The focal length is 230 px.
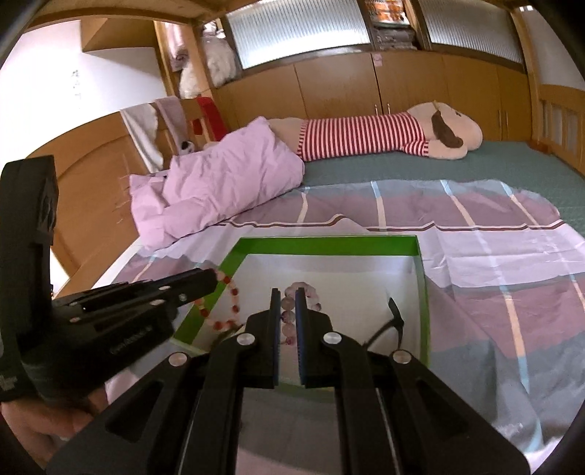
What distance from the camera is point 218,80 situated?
0.94 m

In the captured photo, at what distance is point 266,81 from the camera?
933 millimetres

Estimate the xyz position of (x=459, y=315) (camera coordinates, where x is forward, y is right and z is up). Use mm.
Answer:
(201, 204, -93)

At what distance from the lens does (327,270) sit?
33.6 cm

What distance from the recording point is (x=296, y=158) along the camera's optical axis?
0.65 metres

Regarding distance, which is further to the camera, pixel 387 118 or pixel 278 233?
pixel 387 118

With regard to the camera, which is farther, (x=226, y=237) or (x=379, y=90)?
(x=379, y=90)

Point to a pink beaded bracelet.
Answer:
(289, 314)

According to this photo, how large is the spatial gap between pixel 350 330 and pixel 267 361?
219 mm

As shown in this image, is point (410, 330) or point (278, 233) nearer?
point (410, 330)

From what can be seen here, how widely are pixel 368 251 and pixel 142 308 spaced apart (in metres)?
0.28

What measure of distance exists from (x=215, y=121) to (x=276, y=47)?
0.53 metres

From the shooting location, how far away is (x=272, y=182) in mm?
611

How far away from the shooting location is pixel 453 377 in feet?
0.52

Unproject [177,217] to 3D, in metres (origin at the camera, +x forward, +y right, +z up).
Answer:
(0.543, -0.297, 0.053)

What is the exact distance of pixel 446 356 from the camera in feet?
0.60

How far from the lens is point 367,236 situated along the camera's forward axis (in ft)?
0.95

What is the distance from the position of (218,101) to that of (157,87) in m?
1.72
